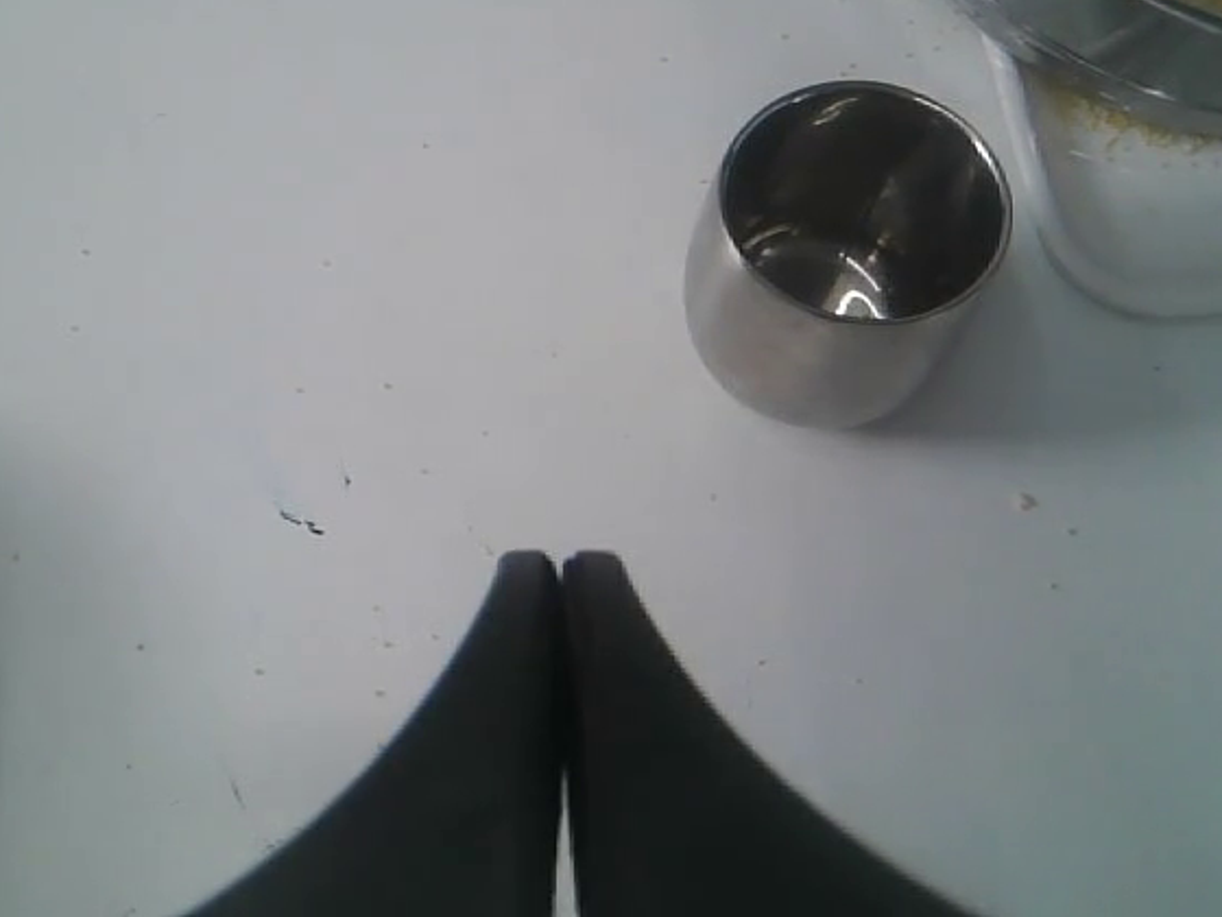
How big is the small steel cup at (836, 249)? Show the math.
Physical span ≈ 8.8 cm
Opposite edges: (740, 397), (933, 101)
Span in the image = sqrt((933 - 740)^2 + (397 - 101)^2) = 353 px
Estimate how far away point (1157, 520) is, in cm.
29.6
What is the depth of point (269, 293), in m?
0.330
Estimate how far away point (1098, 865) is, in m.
0.258
